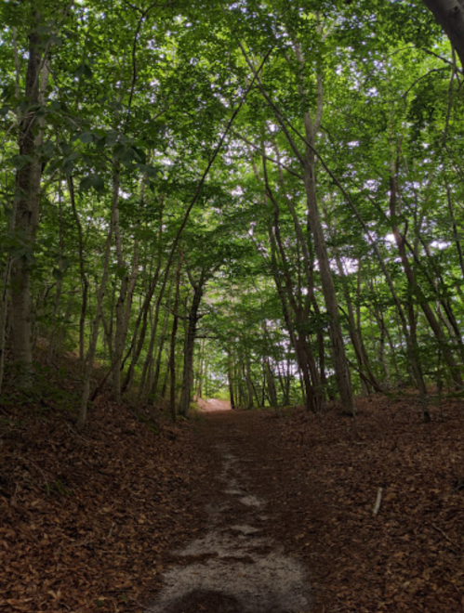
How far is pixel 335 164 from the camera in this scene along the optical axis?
14047mm

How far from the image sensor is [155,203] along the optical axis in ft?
36.8

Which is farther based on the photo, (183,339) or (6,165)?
(183,339)

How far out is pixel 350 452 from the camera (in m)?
8.24

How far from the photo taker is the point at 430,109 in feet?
27.1

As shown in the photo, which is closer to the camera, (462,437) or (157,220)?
(462,437)

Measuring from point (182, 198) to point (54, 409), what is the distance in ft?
25.0

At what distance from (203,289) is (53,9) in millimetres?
12681

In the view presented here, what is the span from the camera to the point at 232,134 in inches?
470

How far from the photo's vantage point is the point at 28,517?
4.44 m

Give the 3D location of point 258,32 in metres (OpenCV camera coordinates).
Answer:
(0.65, -6.61, 9.06)

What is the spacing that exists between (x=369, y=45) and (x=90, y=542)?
11204 millimetres

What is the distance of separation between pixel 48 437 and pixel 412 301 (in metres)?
8.23

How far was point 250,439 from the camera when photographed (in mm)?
12734

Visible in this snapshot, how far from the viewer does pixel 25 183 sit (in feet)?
23.8

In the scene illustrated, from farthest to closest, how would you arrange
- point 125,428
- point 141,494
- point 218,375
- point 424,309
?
point 218,375
point 424,309
point 125,428
point 141,494

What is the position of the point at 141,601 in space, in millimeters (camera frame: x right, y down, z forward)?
(-902, 2952, 3754)

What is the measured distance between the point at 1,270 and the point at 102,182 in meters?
4.70

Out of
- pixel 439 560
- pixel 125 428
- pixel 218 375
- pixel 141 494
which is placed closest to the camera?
pixel 439 560

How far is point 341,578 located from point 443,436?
17.1 feet

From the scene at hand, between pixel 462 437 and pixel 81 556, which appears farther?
pixel 462 437

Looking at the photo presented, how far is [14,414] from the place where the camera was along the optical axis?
659cm

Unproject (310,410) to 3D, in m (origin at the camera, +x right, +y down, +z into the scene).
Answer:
(3.11, 4.17, 14.97)
